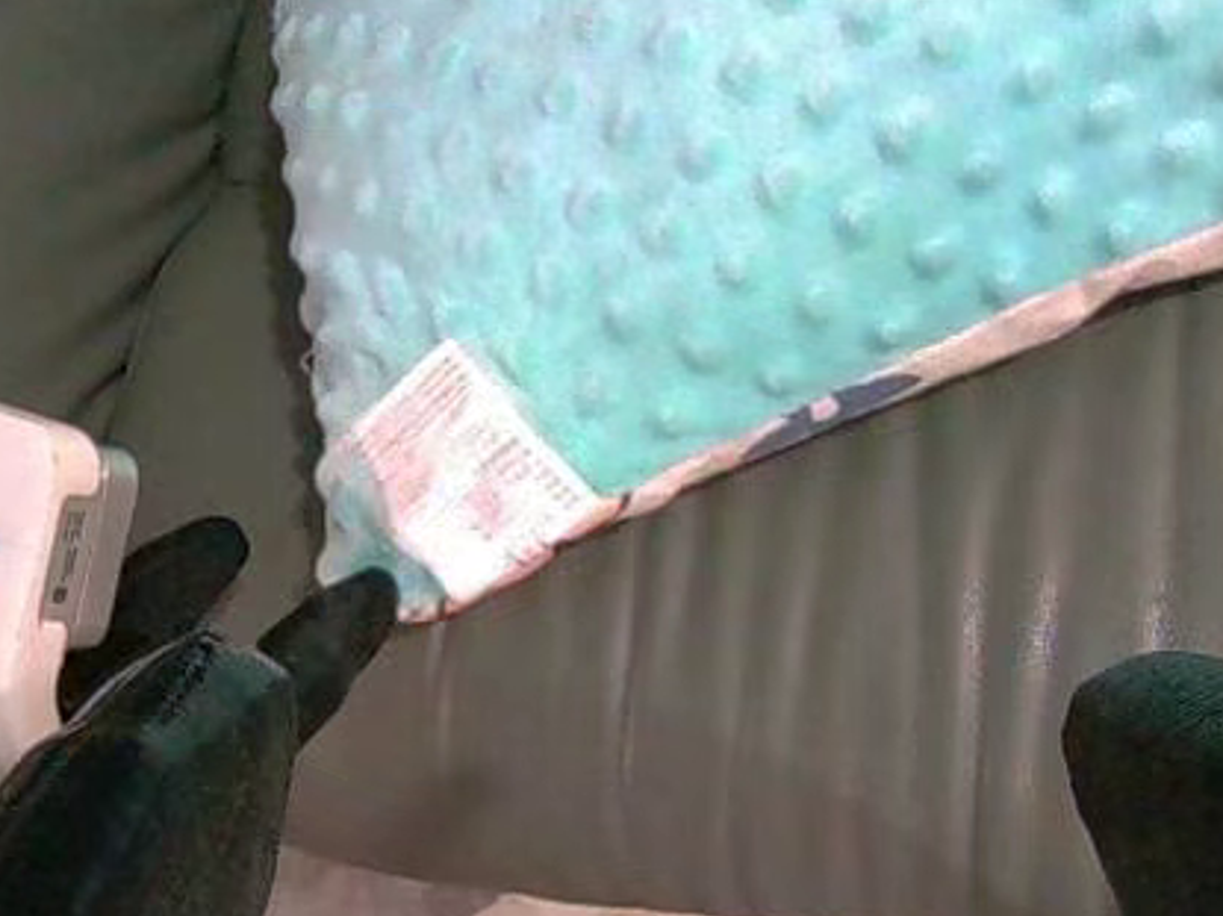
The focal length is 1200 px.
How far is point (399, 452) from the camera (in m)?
0.301
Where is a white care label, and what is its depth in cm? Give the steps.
Pixel: (478, 490)
Endpoints: (382, 397), (538, 562)
Size in pixels = sqrt((538 - 382)^2 + (562 - 397)^2) = 227 px
Real size ≈ 5.7 cm
Depth = focal length * real size / size in pixels = 1200 * 5.7 / 227 = 30.1 cm
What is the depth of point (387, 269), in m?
0.296
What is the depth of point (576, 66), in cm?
26.9
